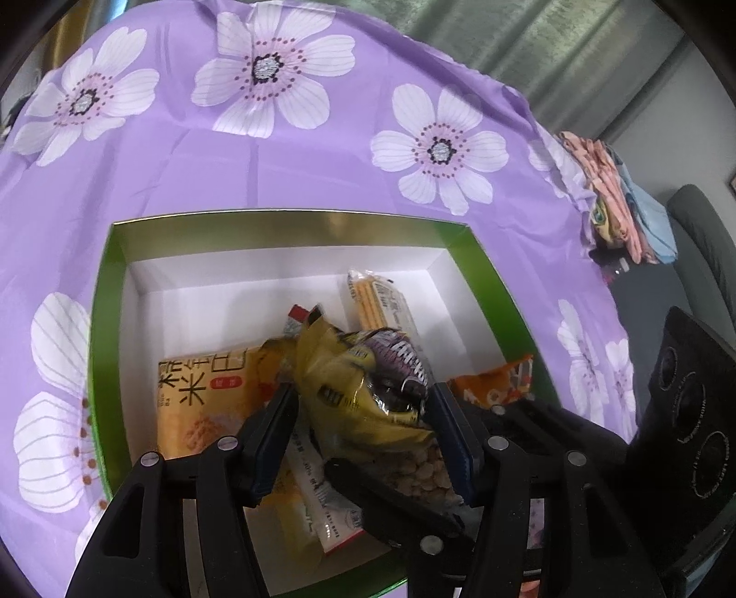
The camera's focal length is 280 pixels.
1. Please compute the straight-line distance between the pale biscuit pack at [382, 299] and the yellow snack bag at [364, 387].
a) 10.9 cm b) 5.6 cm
a
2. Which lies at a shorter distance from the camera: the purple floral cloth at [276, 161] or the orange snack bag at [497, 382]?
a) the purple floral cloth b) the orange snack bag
b
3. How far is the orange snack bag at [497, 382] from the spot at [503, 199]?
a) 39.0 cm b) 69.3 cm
a
